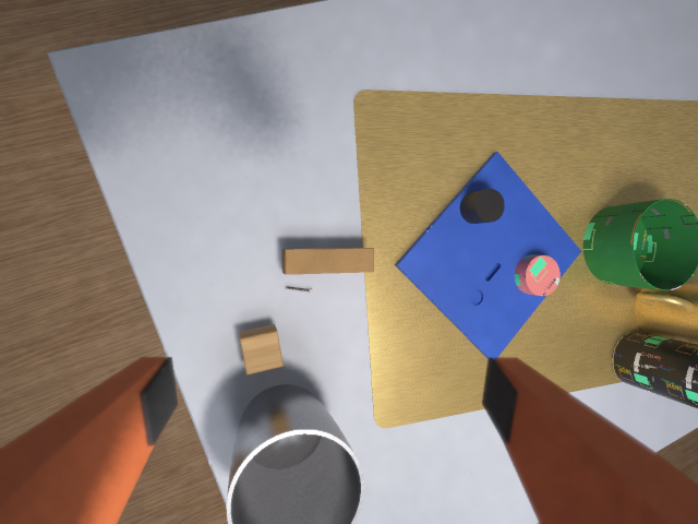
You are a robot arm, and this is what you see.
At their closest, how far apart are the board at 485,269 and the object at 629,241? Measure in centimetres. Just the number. 1.0
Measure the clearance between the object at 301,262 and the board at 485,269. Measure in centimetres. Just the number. 3.2
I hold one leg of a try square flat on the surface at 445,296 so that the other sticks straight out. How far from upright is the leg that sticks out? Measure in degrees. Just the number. 0
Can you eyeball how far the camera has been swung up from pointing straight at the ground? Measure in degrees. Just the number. 15
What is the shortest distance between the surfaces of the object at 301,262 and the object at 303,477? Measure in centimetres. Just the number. 10.6
